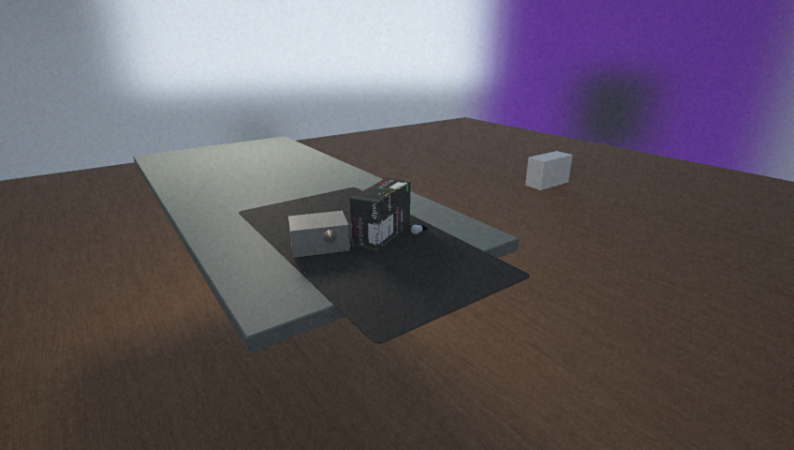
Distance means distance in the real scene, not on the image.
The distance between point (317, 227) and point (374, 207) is 11 centimetres.
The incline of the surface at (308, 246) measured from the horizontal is 90°.
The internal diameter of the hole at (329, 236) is 3 centimetres.
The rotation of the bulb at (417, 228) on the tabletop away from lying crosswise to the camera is 20°.
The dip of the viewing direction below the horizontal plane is 23°.
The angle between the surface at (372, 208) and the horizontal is 90°.
